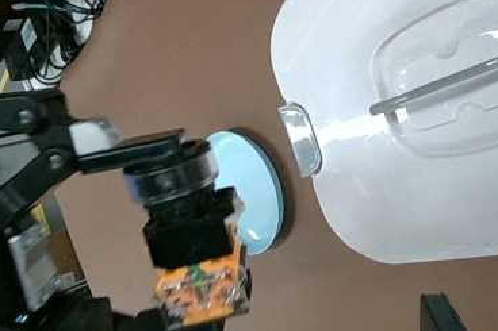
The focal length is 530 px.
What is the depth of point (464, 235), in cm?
36.4
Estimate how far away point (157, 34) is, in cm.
85.3
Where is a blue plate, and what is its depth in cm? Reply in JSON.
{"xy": [253, 188], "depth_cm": 74.6}
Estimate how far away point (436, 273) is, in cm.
56.4
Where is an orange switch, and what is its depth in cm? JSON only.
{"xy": [203, 291], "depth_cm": 21.9}
